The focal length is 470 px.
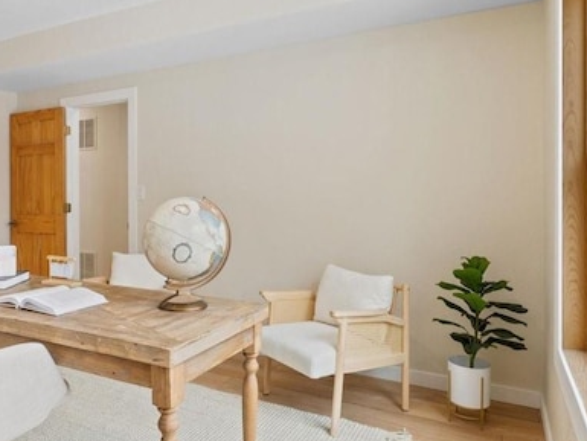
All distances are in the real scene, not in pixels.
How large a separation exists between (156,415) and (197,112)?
7.24 feet

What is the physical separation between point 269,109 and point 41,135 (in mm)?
2358

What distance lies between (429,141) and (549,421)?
157 cm

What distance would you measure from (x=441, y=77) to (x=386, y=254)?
1.12m

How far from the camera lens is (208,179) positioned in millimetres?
3604

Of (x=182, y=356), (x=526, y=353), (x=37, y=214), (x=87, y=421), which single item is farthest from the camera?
(x=37, y=214)

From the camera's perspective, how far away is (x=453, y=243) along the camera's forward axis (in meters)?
2.94

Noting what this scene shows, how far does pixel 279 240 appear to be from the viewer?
340cm

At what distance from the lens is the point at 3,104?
4290 millimetres

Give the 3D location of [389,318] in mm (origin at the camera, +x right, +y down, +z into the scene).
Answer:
(500, 520, 2632)

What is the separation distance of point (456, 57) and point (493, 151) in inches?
23.5

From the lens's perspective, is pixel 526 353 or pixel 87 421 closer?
pixel 87 421

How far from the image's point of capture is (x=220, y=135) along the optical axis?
3.54 m

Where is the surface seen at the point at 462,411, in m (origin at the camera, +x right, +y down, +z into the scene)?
(0.86, 0.99, 2.61)

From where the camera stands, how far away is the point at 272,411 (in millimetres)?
2549

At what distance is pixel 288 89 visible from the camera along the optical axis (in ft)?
10.8

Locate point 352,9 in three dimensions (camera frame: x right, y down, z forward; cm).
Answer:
(32, -119, 267)

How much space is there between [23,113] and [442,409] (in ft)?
14.0

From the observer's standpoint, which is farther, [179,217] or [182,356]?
[179,217]

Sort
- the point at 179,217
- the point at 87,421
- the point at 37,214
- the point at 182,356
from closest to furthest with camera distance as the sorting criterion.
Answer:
the point at 182,356 < the point at 179,217 < the point at 87,421 < the point at 37,214

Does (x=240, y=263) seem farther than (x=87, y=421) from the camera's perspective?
Yes

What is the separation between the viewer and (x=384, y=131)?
3.06 metres

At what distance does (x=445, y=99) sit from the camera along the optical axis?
9.55ft
